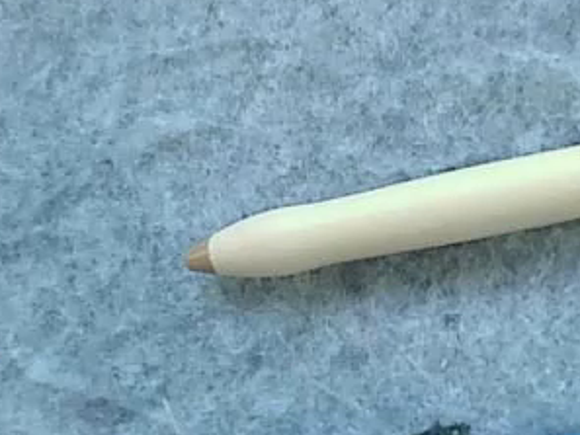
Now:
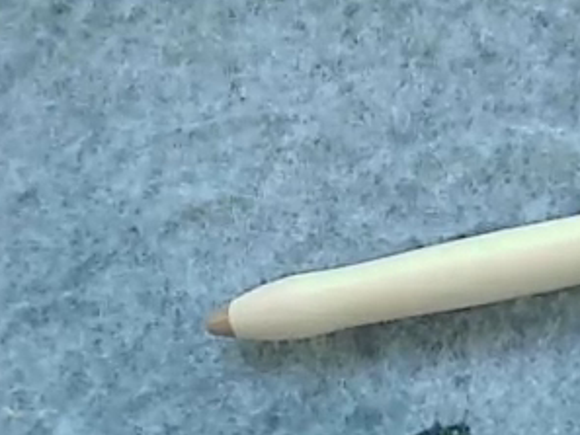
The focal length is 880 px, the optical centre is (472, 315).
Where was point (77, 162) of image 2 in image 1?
[46, 90]
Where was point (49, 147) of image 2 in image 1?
[17, 73]
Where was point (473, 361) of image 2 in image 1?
[463, 299]
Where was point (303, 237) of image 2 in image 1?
[286, 169]
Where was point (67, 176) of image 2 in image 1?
[36, 104]
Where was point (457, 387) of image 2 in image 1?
[447, 326]
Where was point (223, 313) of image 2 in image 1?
[203, 249]
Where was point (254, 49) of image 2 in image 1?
out of view
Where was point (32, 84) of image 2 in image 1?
out of view
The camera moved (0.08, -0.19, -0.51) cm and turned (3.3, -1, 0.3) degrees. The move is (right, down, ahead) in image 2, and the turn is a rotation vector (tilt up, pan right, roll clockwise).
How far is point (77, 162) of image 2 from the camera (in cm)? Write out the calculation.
In image 1: (46, 90)
Lens distortion: small
Corrected for the turn = (46, 90) rotated by (-3.3, 1, -0.3) degrees = (69, 147)
Parallax in y = 147 - 162 = -15 px
Pixels from centre = 147 - 315 = -168 px
Depth = (focal length · move down - pixels from centre · move ahead) / parallax = (880 · (-0.19) - (-168) · (-0.51)) / (-15) = (-167.2 - 85.68) / (-15) = -252.88 / (-15) = 16.9 cm
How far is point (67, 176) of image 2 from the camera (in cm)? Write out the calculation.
In image 1: (36, 104)
Lens distortion: small
Corrected for the turn = (36, 104) rotated by (-3.3, 1, -0.3) degrees = (59, 161)
Parallax in y = 161 - 176 = -15 px
Pixels from centre = 161 - 315 = -154 px
Depth = (focal length · move down - pixels from centre · move ahead) / parallax = (880 · (-0.19) - (-154) · (-0.51)) / (-15) = (-167.2 - 78.54) / (-15) = -245.74 / (-15) = 16.4 cm
